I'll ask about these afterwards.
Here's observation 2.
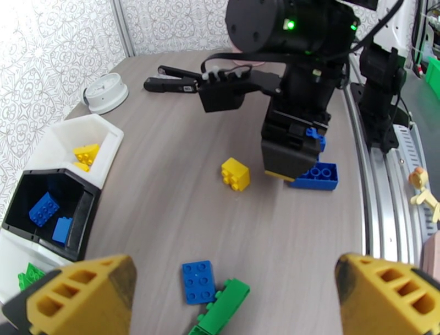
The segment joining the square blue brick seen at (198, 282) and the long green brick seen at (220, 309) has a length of 4 centimeters.
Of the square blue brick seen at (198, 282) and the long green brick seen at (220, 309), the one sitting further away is the square blue brick.
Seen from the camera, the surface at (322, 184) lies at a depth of 29 centimeters.
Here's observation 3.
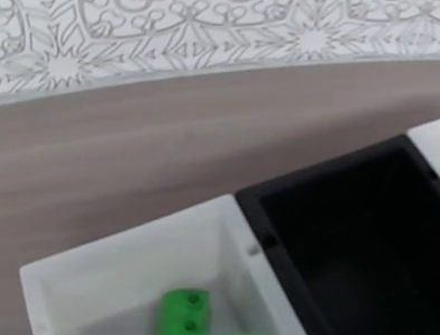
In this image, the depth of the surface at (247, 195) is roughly 25 centimeters.
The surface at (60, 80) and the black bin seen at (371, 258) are 33 centimeters apart.
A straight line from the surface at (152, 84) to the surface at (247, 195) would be 20 centimeters long.
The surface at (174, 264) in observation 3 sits 26 centimeters from the camera.
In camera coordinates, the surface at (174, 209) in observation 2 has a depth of 30 centimeters.
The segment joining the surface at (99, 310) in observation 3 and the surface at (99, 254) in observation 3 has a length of 6 centimeters.
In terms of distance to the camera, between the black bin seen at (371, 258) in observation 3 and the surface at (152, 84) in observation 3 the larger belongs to the surface at (152, 84) in observation 3.
